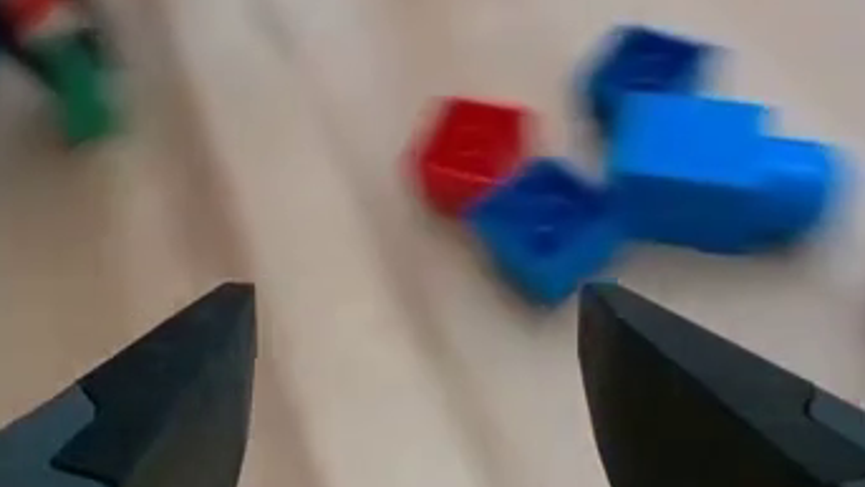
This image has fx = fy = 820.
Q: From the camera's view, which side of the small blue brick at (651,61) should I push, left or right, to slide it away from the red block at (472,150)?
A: left
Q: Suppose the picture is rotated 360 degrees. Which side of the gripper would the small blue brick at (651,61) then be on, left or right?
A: right
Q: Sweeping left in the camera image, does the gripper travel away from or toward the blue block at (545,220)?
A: away from
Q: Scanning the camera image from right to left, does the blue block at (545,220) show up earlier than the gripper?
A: yes
